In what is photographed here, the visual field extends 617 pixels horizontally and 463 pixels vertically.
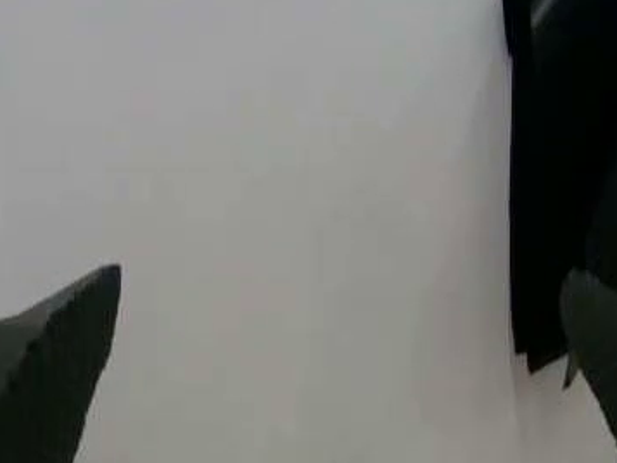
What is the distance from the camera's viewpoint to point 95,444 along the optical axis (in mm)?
539

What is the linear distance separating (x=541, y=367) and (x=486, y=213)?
129 mm

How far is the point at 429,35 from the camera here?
1.548 ft

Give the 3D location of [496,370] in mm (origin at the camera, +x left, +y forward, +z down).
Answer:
(-195, 574, 108)

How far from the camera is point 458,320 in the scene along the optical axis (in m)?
0.556

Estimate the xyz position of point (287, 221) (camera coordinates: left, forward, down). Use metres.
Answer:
(0.017, 0.504, -0.006)

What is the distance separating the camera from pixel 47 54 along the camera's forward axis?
0.462 metres

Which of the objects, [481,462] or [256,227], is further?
[481,462]

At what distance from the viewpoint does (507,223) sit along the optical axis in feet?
1.756

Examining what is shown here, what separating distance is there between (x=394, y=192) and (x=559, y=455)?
11.97 inches

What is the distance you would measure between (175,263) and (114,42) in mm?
149

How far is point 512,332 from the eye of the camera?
540 millimetres

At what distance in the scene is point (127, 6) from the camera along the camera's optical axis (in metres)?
0.456

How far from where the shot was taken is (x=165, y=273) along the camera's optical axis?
50.5cm

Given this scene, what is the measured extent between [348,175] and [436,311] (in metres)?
0.143

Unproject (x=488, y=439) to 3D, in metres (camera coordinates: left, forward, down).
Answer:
(-0.195, 0.596, 0.168)

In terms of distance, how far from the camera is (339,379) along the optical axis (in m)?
0.561

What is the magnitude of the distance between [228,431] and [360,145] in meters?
0.249

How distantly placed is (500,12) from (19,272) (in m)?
0.452
